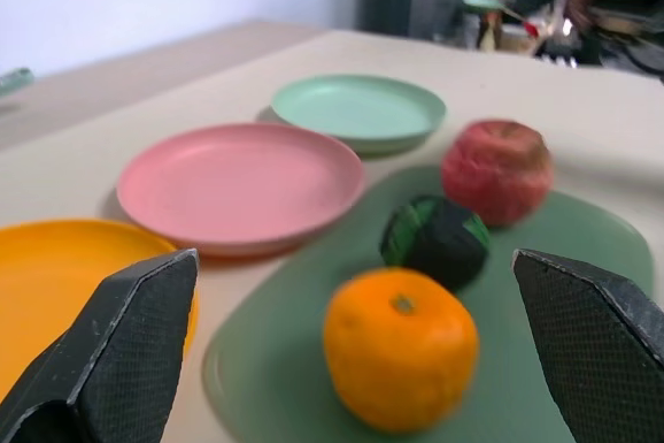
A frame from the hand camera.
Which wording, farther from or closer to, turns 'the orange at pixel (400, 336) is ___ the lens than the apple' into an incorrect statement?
Farther from
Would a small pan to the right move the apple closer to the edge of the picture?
No
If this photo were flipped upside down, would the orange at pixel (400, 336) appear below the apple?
No
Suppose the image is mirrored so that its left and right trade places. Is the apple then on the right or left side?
Left
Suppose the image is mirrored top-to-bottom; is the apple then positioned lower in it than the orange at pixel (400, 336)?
Yes
